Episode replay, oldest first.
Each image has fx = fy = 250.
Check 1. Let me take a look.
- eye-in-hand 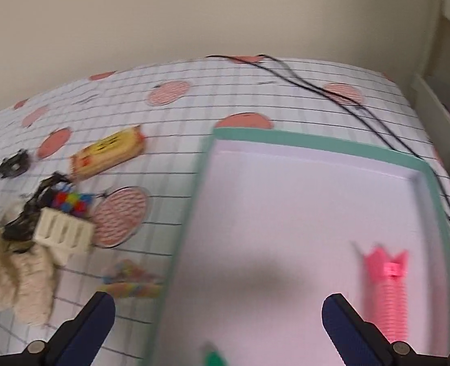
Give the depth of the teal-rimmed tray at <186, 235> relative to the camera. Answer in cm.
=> 20.8 centimeters
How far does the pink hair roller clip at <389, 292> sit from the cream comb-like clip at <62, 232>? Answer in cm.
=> 26.2 centimeters
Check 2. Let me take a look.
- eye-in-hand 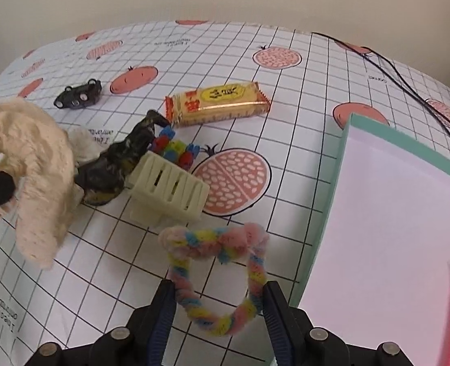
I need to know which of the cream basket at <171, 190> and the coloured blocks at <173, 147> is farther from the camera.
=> the coloured blocks
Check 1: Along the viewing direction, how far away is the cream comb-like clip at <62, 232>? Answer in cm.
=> 17.7 centimeters
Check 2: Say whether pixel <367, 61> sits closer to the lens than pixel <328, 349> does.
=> nope
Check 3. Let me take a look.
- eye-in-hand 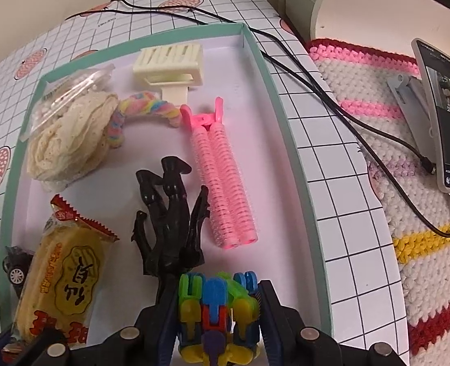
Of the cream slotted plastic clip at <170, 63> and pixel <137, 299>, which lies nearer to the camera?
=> pixel <137, 299>
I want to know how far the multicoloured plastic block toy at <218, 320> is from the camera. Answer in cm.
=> 8.5 centimeters
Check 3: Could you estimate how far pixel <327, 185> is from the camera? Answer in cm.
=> 18.0 centimeters
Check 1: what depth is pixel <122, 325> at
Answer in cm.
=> 16.4 centimeters
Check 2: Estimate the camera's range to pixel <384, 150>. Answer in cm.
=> 21.4 centimeters
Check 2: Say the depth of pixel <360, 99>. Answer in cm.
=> 26.6 centimeters
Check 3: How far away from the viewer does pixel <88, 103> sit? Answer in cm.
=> 14.4 centimeters
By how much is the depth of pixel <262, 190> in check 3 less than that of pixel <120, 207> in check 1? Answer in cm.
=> 6.1 centimeters
